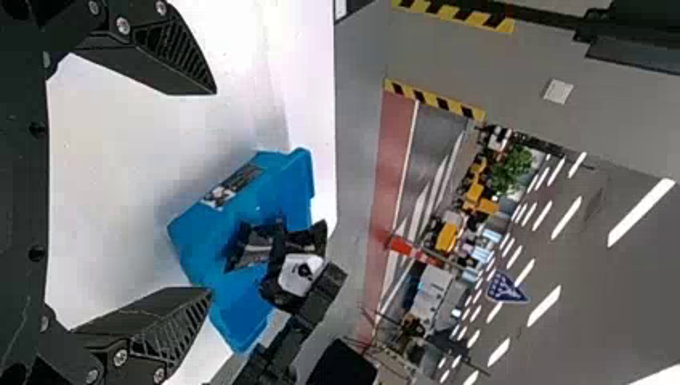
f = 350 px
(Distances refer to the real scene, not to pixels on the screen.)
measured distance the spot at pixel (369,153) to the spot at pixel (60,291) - 2.85 metres.
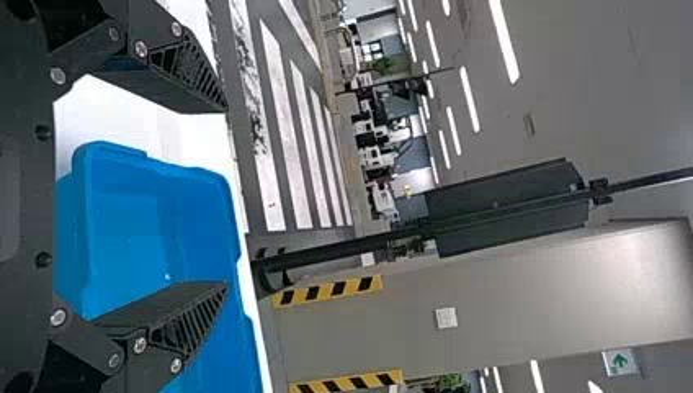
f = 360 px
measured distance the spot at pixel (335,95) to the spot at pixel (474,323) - 5.64 metres.
